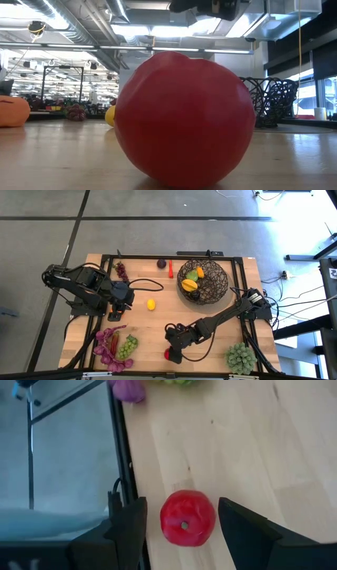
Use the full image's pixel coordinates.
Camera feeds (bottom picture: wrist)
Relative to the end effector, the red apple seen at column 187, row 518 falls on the right.
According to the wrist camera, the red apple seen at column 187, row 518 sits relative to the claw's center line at 5.2 centimeters down.
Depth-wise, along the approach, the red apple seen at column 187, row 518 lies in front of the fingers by 6.0 centimeters.
